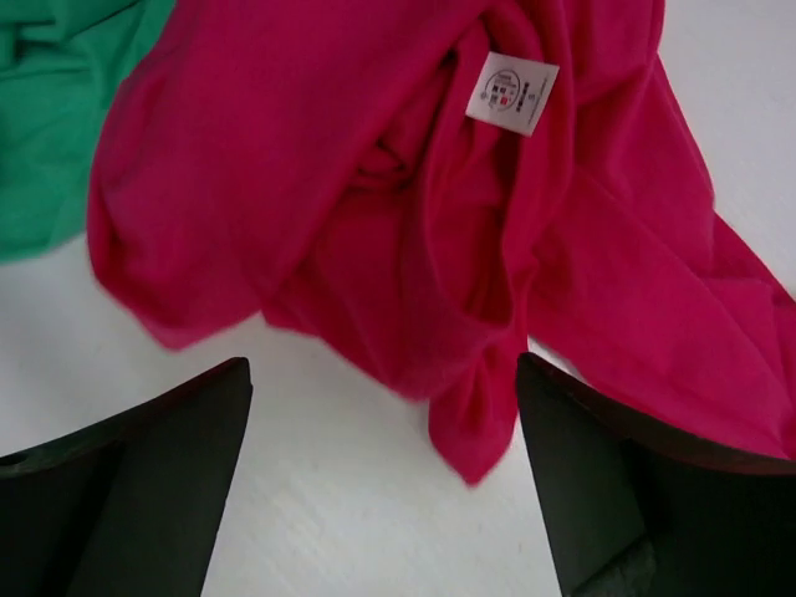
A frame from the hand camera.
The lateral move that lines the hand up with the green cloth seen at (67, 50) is 151 millimeters to the left.
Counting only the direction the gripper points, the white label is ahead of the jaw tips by 84 millimeters.
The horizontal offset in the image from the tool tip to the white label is 44 millimeters to the right.
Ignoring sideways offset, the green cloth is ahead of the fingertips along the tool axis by 159 millimeters.
